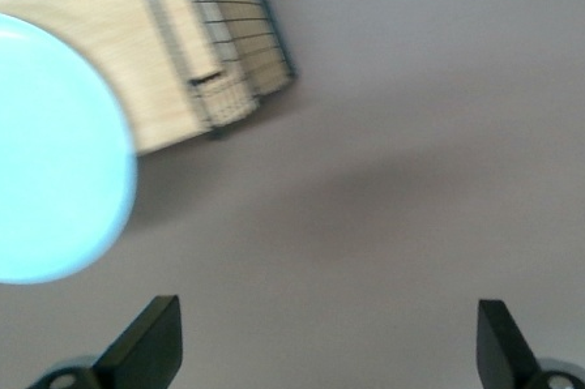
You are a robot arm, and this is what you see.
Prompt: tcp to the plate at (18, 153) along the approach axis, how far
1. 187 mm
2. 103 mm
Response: 1. 187 mm

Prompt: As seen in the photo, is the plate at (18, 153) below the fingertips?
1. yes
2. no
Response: 2. no

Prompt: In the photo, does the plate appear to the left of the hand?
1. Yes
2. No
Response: 1. Yes

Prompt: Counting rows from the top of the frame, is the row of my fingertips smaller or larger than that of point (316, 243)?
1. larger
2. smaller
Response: 1. larger

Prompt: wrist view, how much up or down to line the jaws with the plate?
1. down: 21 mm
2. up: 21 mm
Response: 2. up: 21 mm

